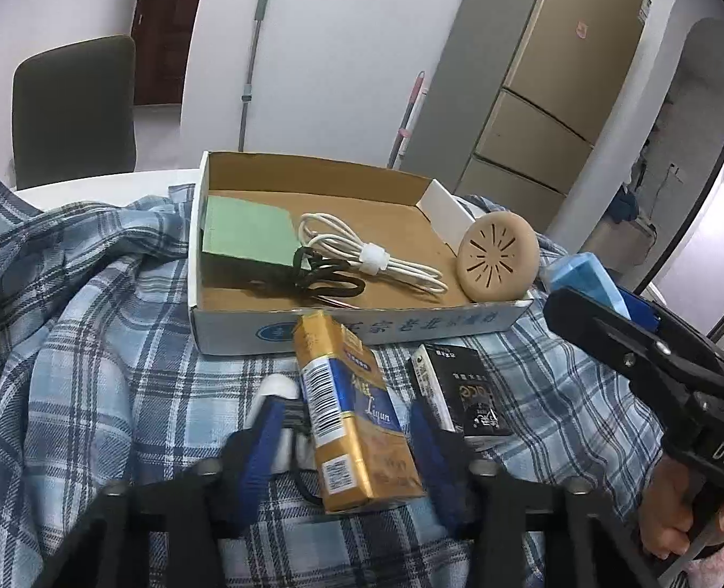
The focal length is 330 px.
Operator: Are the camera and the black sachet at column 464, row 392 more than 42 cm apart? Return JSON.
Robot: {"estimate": false}
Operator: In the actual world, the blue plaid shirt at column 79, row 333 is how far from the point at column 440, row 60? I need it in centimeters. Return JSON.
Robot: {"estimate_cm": 146.4}
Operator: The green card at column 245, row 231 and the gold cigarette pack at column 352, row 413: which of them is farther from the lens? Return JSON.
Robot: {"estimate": "green card"}
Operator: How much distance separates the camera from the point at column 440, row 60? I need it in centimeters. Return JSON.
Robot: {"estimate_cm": 108.4}
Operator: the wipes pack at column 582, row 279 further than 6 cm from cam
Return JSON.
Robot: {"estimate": true}
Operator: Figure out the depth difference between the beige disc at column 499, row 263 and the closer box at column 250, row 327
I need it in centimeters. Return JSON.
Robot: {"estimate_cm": 10.0}
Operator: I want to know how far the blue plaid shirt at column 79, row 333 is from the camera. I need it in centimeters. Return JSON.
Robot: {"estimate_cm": 11.3}
